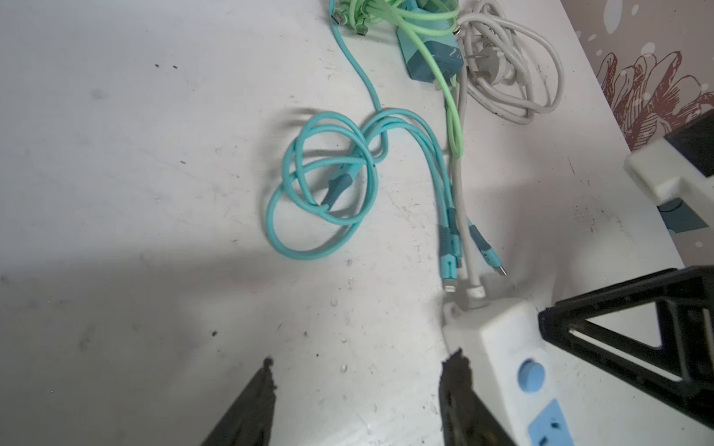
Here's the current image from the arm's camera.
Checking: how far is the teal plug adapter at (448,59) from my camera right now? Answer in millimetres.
225
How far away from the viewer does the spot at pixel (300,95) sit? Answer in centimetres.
17.8
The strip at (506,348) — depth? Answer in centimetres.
16.6
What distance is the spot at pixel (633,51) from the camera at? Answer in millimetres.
491
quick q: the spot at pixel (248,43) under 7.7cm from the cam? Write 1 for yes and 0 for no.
0
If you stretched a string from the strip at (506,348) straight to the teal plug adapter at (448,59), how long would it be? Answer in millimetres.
192
